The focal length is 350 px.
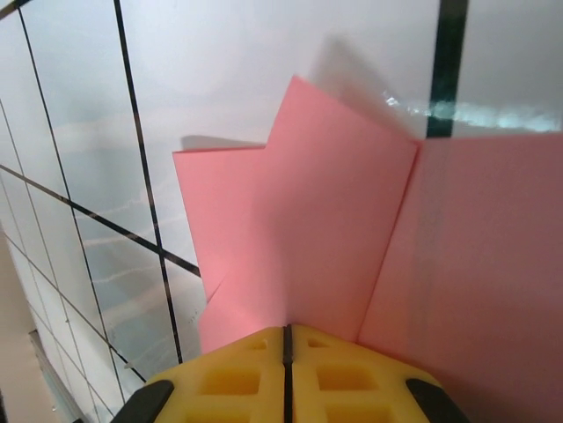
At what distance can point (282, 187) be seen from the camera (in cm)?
7.9

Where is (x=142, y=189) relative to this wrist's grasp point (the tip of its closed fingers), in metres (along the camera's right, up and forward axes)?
(-0.054, 0.044, 0.038)

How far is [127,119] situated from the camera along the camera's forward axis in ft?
0.405

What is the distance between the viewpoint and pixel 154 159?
11.8 cm

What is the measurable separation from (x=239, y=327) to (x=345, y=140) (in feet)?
0.232

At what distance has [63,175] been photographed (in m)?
0.193

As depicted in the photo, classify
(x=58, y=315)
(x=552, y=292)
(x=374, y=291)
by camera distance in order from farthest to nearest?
(x=58, y=315)
(x=374, y=291)
(x=552, y=292)

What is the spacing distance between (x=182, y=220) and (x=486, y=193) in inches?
3.62

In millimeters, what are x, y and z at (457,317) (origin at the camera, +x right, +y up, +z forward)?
(31, -18, 61)

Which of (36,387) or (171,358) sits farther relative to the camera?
(36,387)

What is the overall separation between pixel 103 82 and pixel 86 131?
35mm

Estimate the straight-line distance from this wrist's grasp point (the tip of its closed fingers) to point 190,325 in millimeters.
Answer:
59

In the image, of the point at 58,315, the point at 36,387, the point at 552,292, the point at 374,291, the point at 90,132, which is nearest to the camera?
the point at 552,292

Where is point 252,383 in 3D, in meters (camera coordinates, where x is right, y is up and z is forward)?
(-0.006, -0.034, 0.070)

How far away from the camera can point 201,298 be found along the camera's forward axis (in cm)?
12.5

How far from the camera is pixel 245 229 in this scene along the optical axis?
9.3cm

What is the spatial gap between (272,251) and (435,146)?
4.7 cm

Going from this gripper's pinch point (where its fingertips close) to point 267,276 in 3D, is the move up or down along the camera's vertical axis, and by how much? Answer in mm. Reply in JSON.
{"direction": "up", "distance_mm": 18}

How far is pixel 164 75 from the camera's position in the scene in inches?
3.95

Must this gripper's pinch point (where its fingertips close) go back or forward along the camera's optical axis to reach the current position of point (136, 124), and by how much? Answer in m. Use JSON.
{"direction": "forward", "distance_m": 0.026}

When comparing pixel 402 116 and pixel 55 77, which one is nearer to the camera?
pixel 402 116

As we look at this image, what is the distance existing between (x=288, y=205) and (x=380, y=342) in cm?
3.6

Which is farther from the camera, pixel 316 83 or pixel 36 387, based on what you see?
pixel 36 387

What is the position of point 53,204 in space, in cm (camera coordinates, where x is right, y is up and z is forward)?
(-15.1, 0.7, 22.7)

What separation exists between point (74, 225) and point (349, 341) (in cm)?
19.1

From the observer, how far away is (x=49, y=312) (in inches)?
14.56

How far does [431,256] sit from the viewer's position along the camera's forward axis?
0.202 feet
